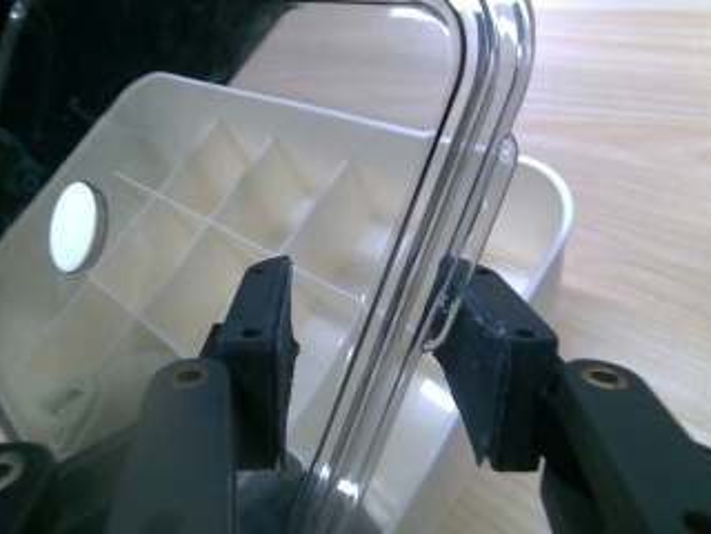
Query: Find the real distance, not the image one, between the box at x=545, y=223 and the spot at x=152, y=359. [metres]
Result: The distance is about 0.189 m.
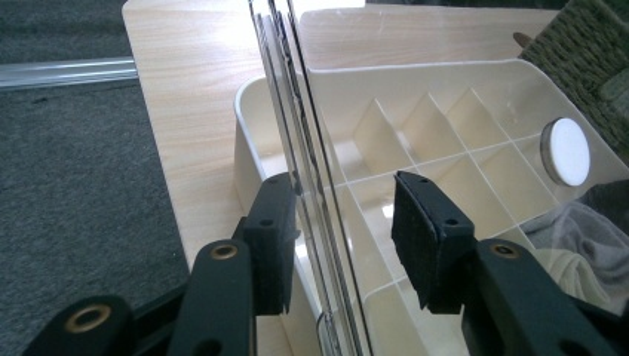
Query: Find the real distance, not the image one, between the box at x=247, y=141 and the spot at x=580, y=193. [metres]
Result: The distance is about 0.280 m.
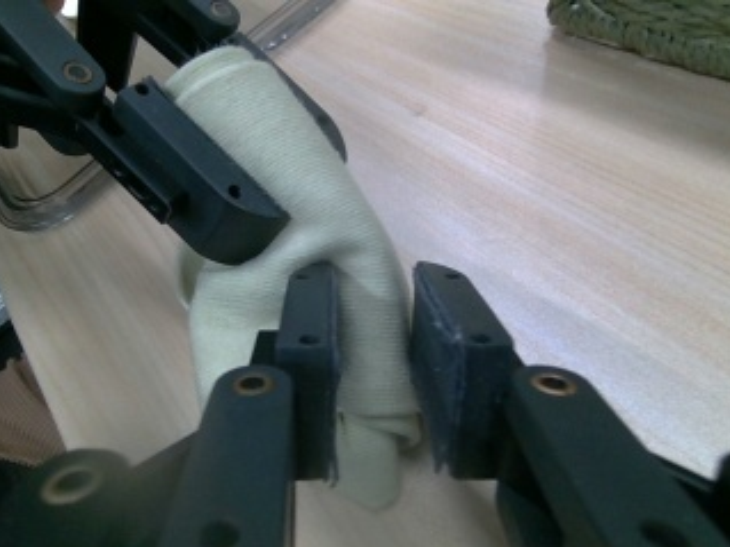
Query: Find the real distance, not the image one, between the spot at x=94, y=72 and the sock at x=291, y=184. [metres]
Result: The distance is about 0.043 m.
